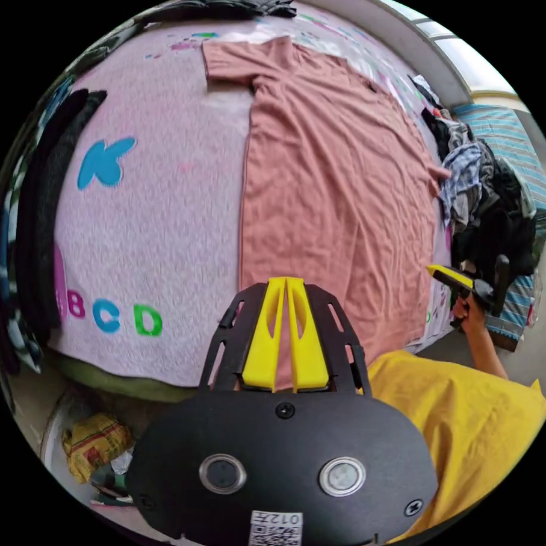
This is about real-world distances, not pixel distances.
[request] How far off is the spot at (384, 263) from the spot at (239, 330)?
[reply] 0.351 m
[request] How far off is the spot at (259, 217) from the spot at (250, 155)?
[reply] 0.101 m
[request] How far off is the spot at (321, 347) from the spot at (209, 169)?
[reply] 0.253 m
[request] Please report the distance between the lens and the spot at (209, 169).
[reply] 0.207 m
[request] What's the depth to the spot at (239, 330)?
[reply] 0.080 m
[request] What is the depth value of the spot at (321, 347)?
[reply] 0.072 m
